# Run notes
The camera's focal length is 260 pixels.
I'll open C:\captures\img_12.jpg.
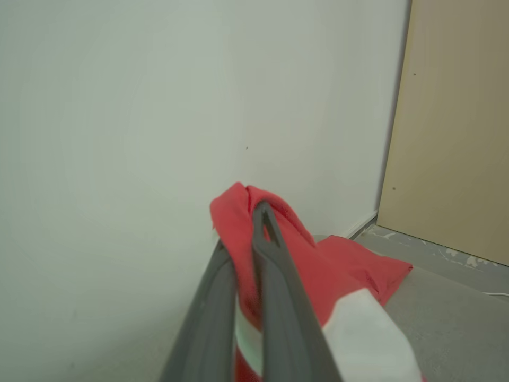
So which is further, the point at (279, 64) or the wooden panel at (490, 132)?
The wooden panel at (490, 132).
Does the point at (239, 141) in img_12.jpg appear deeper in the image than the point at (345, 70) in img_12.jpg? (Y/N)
N.
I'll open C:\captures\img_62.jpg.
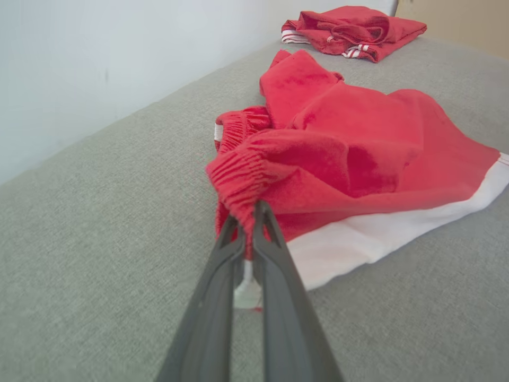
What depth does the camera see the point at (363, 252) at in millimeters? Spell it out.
One hundred sixty-nine millimetres.
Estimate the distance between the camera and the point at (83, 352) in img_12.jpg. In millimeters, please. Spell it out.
Three hundred ninety-eight millimetres.
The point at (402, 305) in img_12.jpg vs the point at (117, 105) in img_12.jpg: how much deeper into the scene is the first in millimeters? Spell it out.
Eighty-two millimetres.
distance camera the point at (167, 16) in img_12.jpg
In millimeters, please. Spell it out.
Three hundred seventy millimetres.
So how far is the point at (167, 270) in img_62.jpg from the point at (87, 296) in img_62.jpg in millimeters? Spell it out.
Fifty-three millimetres.
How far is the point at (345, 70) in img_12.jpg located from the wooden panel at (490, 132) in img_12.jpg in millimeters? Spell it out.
Five hundred fifty-one millimetres.
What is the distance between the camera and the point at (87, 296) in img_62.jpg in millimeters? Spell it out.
One hundred sixty-two millimetres.
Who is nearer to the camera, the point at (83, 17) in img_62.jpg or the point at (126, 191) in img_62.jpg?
The point at (126, 191) in img_62.jpg.
